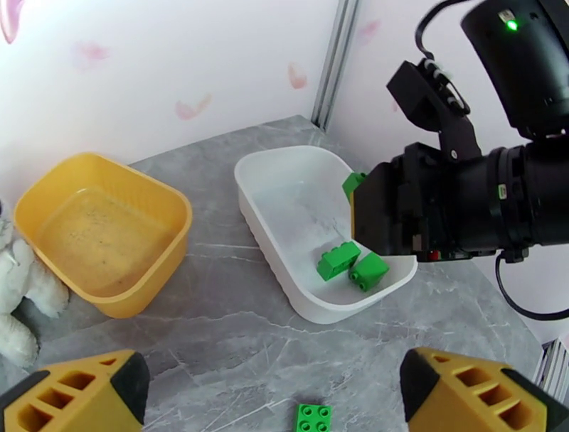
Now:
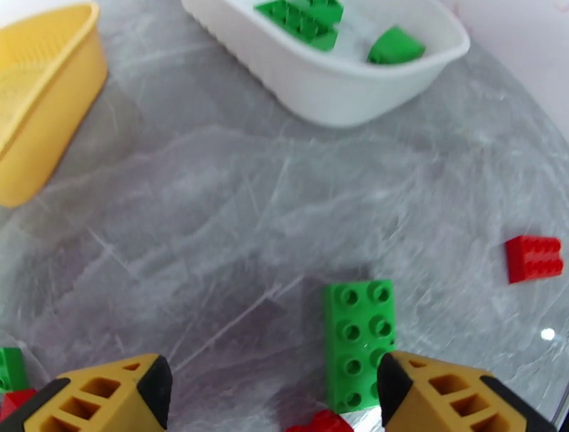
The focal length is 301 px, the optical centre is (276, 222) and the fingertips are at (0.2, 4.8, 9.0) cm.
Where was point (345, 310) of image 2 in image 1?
[304, 417]
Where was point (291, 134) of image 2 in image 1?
[293, 325]
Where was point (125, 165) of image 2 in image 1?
[196, 321]
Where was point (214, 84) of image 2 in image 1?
[254, 281]
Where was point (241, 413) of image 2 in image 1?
out of view
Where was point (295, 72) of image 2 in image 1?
[299, 298]
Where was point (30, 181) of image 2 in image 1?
[133, 310]
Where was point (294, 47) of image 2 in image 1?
[301, 289]
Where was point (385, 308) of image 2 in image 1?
[325, 419]
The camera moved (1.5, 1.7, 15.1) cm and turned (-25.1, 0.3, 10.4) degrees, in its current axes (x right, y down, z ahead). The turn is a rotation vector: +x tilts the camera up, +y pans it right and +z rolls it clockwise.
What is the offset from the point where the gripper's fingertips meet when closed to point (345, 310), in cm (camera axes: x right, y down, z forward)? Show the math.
Same point in image 1: (304, 417)
Lens distortion: too large to triangulate
Depth by eye ≈ 12.9 cm
Right of the camera ≈ 3.1 cm
Down from the camera ≈ 4.0 cm
Offset = (right, down, depth) − fingertips = (3.1, 4.0, 12.9) − (0.2, 4.8, 9.0) = (2.9, -0.8, 3.9) cm
Between the fingers? no
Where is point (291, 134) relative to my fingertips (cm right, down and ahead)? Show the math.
Same point in image 1: (293, 325)
Lens distortion: too large to triangulate
Depth by eye ≈ 17.8 cm
Right of the camera ≈ 1.0 cm
Down from the camera ≈ -5.4 cm
Offset = (right, down, depth) − fingertips = (1.0, -5.4, 17.8) − (0.2, 4.8, 9.0) = (0.8, -10.2, 8.8) cm
Between the fingers? no
